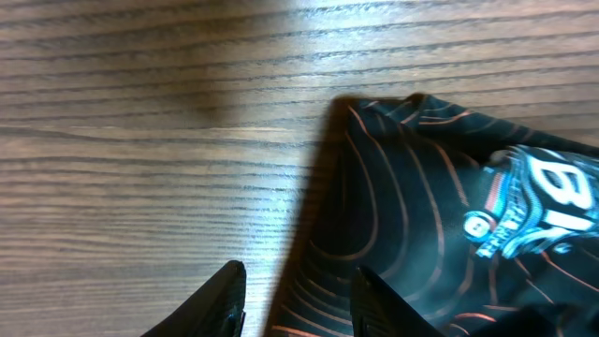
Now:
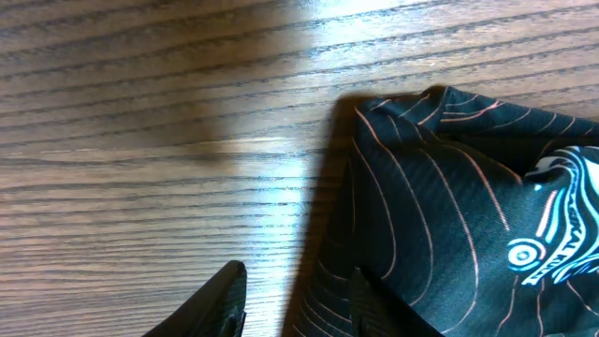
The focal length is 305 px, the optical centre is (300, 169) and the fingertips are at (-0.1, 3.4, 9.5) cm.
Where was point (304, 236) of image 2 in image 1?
[296, 221]
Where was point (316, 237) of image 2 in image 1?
[307, 222]
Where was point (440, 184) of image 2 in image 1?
[415, 170]
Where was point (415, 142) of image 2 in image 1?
[397, 139]
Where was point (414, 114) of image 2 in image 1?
[398, 114]
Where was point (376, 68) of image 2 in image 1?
[368, 75]
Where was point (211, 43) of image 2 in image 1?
[230, 42]
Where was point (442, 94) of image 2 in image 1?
[421, 100]
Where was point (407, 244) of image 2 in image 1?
[386, 218]
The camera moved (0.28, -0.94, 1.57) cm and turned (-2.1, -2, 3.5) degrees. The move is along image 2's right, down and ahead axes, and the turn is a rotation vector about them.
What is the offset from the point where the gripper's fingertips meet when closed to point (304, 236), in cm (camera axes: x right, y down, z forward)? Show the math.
Same point in image 1: (296, 221)
Lens distortion: small
With the camera's turn undone = (296, 221) rotated by (2.1, 2, -3.5) degrees = (309, 209)
Shift in y = 209 - 236 = -27 px
Pixels from centre = 209 - 169 = 40 px
Depth = (focal length * move down - pixels from centre * move ahead) / shift = (305 * (-0.94) - 40 * 1.57) / (-27) = (-286.7 - 62.8) / (-27) = -349.5 / (-27) = 12.9 cm
Right of the camera = (x - centre x) * depth / focal length = (304 - 300) * 12.9 / 305 = 0.2 cm
Down from the camera = (y - centre y) * depth / focal length = (236 - 169) * 12.9 / 305 = 2.8 cm
Offset = (right, down, depth) - fingertips = (0.2, 2.8, 12.9) - (-0.1, 3.4, 9.5) = (0.3, -0.6, 3.4) cm
Between the fingers? no
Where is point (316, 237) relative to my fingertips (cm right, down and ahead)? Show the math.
Same point in image 1: (307, 222)
Lens distortion: small
With the camera's turn undone = (307, 222) rotated by (2.1, 2, -3.5) degrees = (320, 210)
Shift in y = 210 - 237 = -27 px
Pixels from centre = 210 - 169 = 41 px
Depth = (focal length * move down - pixels from centre * move ahead) / shift = (305 * (-0.94) - 41 * 1.57) / (-27) = (-286.7 - 64.37) / (-27) = -351.07 / (-27) = 13.0 cm
Right of the camera = (x - centre x) * depth / focal length = (316 - 300) * 13.0 / 305 = 0.7 cm
Down from the camera = (y - centre y) * depth / focal length = (237 - 169) * 13.0 / 305 = 2.9 cm
Offset = (right, down, depth) - fingertips = (0.7, 2.9, 13.0) - (-0.1, 3.4, 9.5) = (0.8, -0.5, 3.5) cm
Between the fingers? no
